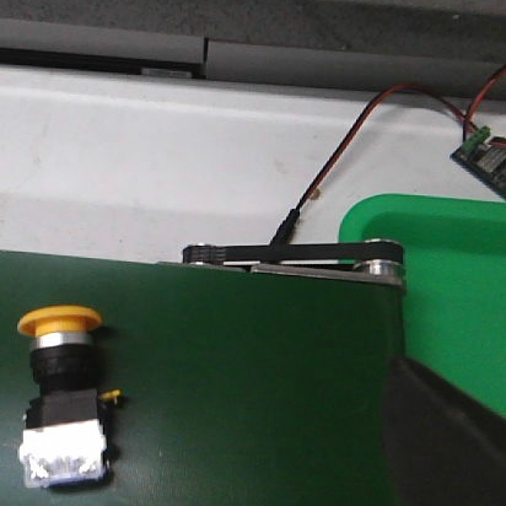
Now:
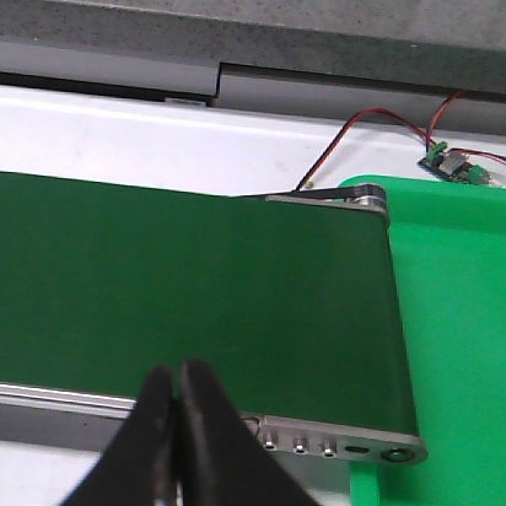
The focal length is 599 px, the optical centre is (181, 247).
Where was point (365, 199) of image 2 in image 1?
[377, 264]
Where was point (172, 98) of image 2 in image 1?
[150, 69]
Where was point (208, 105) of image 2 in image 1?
[194, 75]
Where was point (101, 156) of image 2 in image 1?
[63, 162]
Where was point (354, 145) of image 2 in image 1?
[375, 130]
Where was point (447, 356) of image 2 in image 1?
hidden
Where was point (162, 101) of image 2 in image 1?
[138, 73]
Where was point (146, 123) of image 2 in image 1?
[118, 109]
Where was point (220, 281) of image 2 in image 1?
[192, 397]
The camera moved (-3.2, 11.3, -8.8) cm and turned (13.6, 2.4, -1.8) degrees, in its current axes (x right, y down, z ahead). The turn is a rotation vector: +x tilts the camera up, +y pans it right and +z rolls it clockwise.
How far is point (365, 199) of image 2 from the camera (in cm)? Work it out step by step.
In image 1: (377, 264)
Lens distortion: small
Without the rotation = (377, 264) rotated by (-13.6, -2.4, 1.8) degrees = (353, 415)
Shift in y = 415 - 199 = 216 px
Pixels from centre = 415 - 247 = 168 px
Depth = (focal length * move down - pixels from centre * move ahead) / shift = (599 * 11.3 - 168 * (-8.8)) / 216 = (6768.7 - (-1478.4)) / 216 = 8247.1 / 216 = 38.2 cm
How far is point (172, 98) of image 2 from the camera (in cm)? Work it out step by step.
In image 1: (150, 69)
Lens distortion: small
Without the rotation = (150, 69) rotated by (-13.6, -2.4, 1.8) degrees = (130, 215)
Shift in y = 215 - 98 = 117 px
Pixels from centre = 215 - 247 = -32 px
Depth = (focal length * move down - pixels from centre * move ahead) / shift = (599 * 11.3 - (-32) * (-8.8)) / 117 = (6768.7 - 281.6) / 117 = 6487.1 / 117 = 55.4 cm
